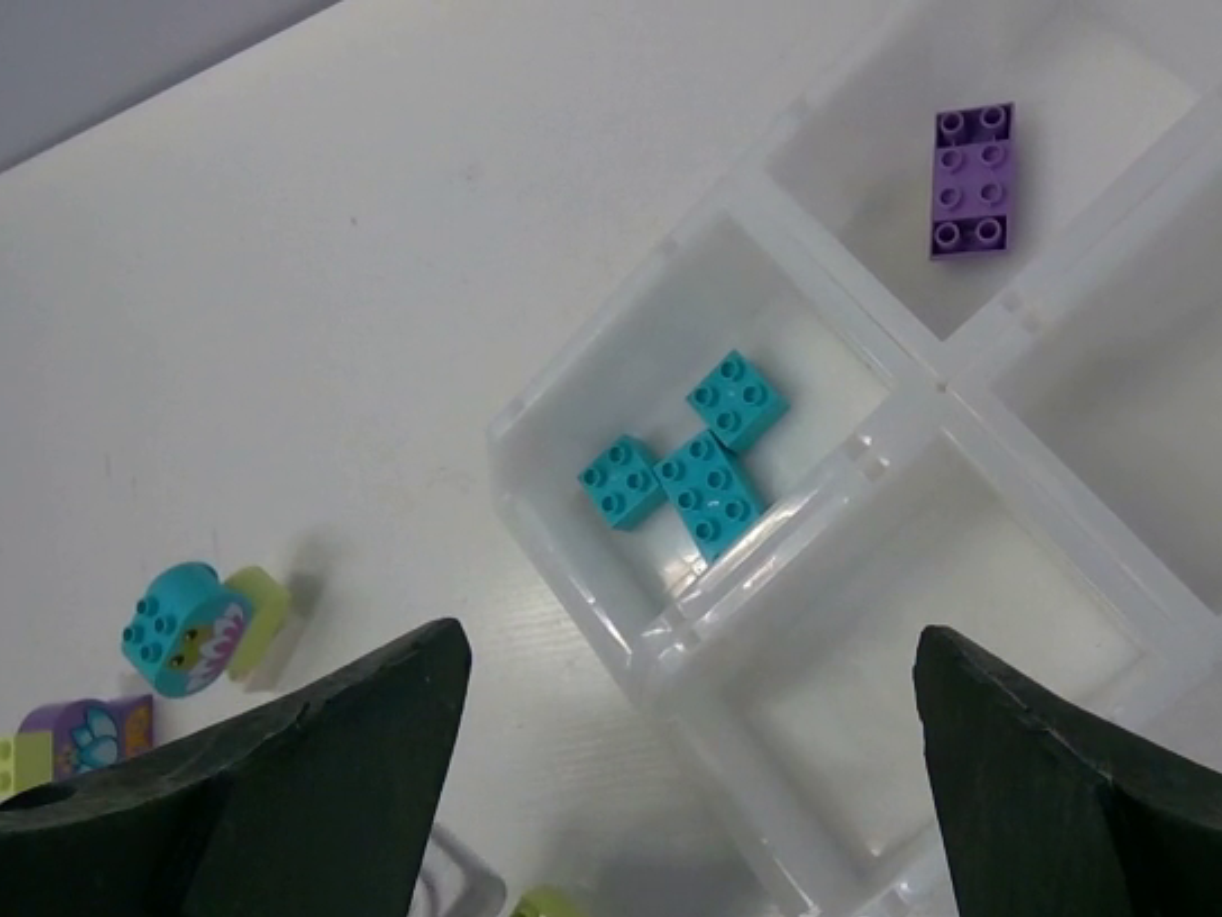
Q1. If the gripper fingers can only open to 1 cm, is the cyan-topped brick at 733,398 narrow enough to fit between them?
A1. no

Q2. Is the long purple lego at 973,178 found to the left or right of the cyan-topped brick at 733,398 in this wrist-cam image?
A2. right

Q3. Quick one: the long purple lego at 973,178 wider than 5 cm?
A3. no

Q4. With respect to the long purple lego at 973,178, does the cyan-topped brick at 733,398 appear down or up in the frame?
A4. down

